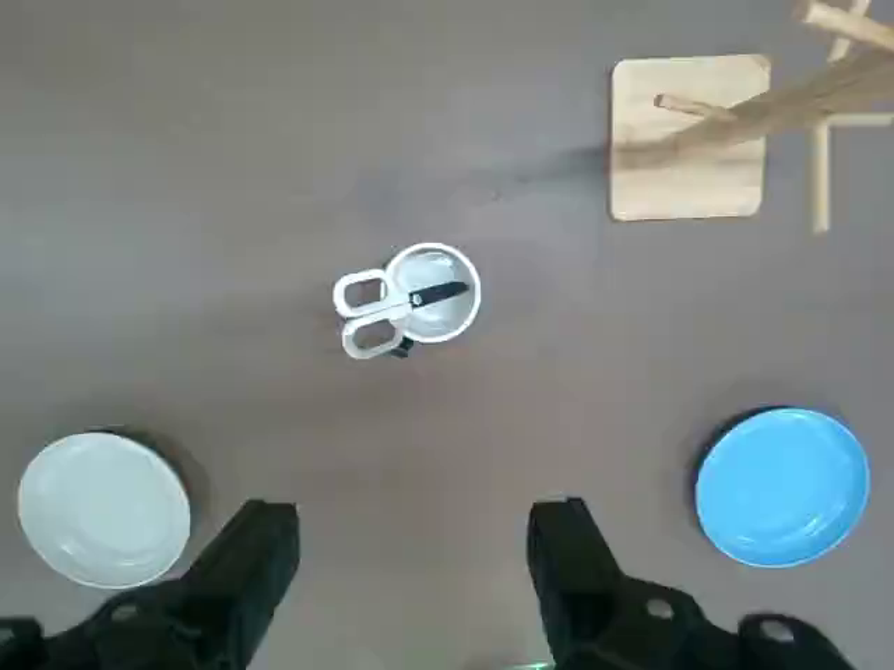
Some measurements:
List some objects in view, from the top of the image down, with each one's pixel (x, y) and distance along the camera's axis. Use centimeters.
- wooden mug rack: [689, 134], 55.1 cm
- white cup: [421, 265], 57.7 cm
- white scissors: [396, 306], 52.7 cm
- blue plate: [782, 487], 63.9 cm
- white plate: [102, 510], 65.5 cm

